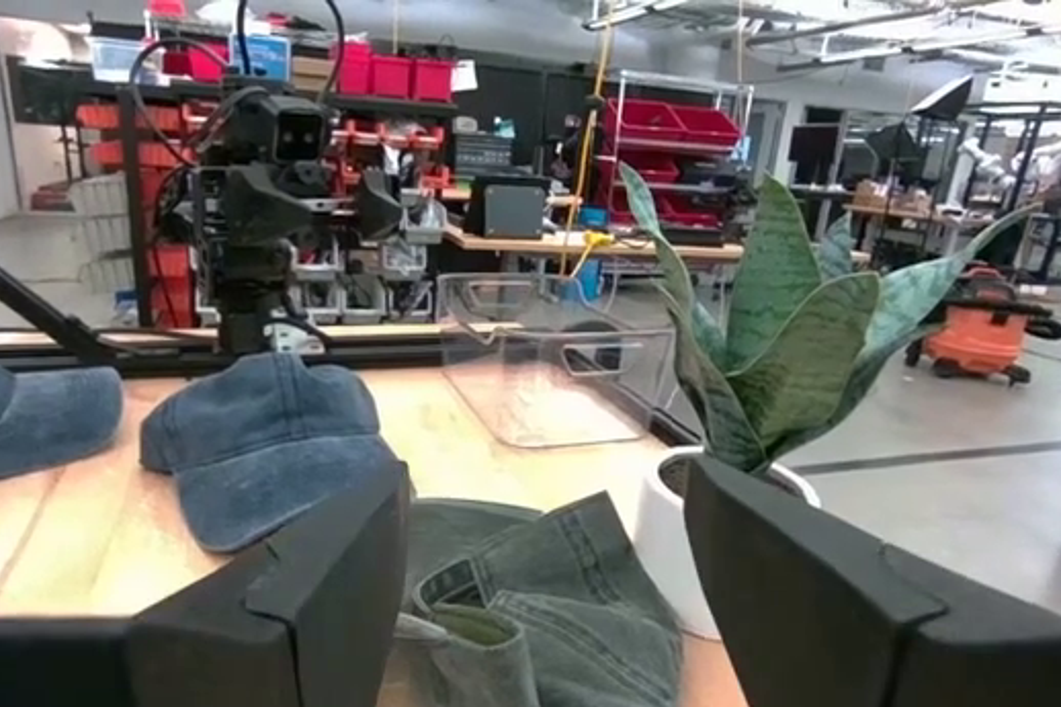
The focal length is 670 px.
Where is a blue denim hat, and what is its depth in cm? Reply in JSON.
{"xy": [263, 439], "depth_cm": 44.7}
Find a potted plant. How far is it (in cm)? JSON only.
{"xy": [777, 371], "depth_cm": 29.5}
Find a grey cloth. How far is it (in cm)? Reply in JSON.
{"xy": [523, 662], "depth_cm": 22.7}
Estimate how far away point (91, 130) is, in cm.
250.2
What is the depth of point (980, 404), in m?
3.368
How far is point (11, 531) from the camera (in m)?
0.410
